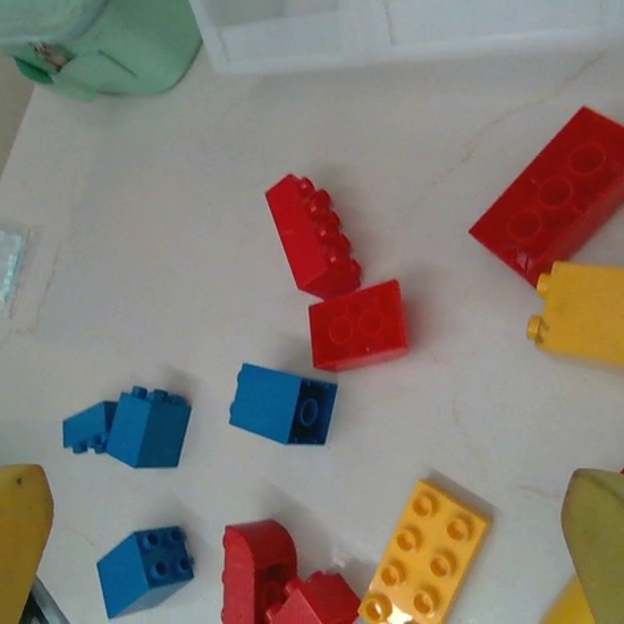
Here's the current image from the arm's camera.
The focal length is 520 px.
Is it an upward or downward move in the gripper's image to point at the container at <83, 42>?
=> Up
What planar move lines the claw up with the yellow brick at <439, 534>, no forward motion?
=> Right: 5.4 cm and down: 10.2 cm
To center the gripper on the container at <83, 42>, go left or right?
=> Left
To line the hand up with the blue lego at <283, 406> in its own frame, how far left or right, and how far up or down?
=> Left: 1.0 cm and down: 7.7 cm
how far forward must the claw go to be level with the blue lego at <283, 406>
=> Approx. 12.5 cm
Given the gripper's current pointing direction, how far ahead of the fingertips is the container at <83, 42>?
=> Approx. 34.6 cm
